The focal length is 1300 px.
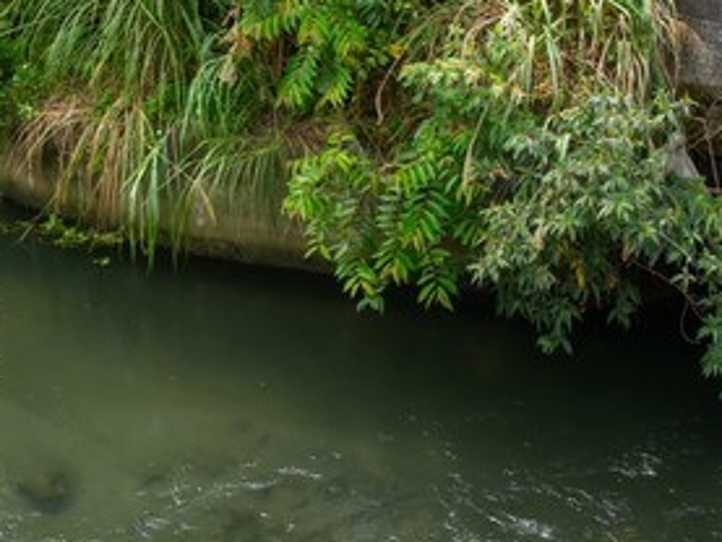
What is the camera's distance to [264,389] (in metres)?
8.36

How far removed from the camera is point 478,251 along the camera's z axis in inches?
329

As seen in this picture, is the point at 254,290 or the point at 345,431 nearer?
the point at 345,431

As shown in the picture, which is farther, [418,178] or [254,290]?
[254,290]

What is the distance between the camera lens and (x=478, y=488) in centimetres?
736

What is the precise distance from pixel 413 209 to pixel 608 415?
1.71m

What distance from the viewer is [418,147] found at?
803 cm

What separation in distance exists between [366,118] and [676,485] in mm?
3320

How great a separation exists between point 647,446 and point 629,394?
1.93 feet

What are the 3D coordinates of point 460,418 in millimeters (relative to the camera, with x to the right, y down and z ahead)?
(591, 889, 8086)

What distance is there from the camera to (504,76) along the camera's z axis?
7.92 m

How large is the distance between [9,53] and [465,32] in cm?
417

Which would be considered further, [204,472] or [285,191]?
[285,191]

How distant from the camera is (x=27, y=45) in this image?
34.4 feet

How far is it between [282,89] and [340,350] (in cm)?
184

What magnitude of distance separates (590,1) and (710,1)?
775 mm

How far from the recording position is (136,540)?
22.0ft

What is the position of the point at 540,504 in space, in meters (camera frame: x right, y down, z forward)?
(0.95, 1.25, 7.23)

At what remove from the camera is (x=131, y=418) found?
7.98m

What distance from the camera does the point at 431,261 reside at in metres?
8.11

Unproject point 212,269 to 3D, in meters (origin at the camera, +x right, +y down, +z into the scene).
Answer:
(-1.13, -0.01, 9.87)
